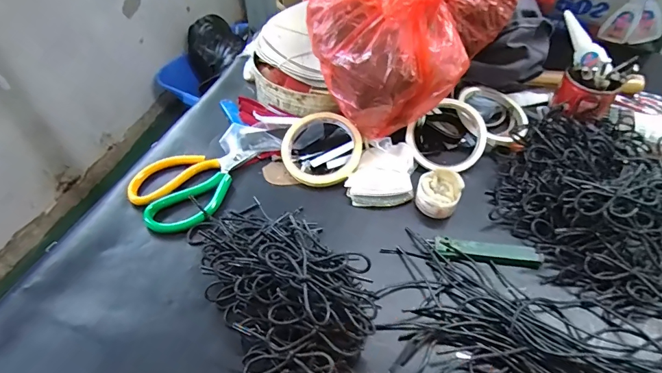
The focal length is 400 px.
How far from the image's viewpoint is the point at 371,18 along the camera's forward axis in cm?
42.1

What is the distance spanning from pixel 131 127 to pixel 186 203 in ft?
4.192

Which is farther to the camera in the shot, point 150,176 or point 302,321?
point 150,176

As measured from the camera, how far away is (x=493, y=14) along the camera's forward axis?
1.388 feet

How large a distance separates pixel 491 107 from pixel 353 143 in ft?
0.672

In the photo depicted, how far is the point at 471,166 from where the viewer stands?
1.554 feet

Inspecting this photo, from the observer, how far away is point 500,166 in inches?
18.48

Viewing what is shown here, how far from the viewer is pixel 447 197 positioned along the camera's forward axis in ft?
1.338

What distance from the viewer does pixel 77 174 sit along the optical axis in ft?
4.518

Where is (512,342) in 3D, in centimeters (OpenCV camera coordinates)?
(14.8, 12.7, 32.3)

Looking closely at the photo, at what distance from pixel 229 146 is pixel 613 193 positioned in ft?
1.321

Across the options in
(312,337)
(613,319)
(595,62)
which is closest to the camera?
(312,337)

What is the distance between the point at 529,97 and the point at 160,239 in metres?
0.506

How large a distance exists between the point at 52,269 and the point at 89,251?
0.113ft

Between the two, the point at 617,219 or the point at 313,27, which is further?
the point at 313,27

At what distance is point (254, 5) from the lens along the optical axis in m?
0.653

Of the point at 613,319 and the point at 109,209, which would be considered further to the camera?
the point at 109,209

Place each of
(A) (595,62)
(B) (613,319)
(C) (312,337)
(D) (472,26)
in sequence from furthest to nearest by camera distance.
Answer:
(A) (595,62) → (D) (472,26) → (B) (613,319) → (C) (312,337)

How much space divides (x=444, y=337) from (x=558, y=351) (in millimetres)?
87

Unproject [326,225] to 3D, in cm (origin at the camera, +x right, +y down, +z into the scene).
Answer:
(-0.5, 4.2, 42.0)

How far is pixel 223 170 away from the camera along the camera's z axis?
1.506 feet

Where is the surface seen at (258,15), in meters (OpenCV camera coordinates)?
(-0.122, -0.288, 0.667)

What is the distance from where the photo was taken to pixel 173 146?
0.514 meters
